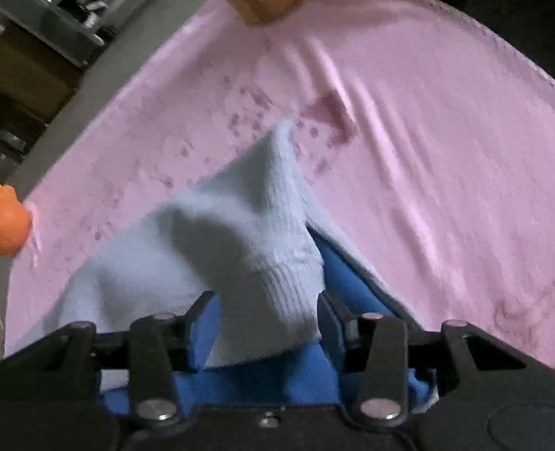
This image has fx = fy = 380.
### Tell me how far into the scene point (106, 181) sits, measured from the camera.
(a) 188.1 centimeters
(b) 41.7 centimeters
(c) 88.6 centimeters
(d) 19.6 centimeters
b

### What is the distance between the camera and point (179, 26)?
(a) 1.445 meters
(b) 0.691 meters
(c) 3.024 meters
a

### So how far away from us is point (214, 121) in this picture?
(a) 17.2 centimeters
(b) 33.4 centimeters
b

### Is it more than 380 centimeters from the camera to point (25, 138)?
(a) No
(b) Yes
a

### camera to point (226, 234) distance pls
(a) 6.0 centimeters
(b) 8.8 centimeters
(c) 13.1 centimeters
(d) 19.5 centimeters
d

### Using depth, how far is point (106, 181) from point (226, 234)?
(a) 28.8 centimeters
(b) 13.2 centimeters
a

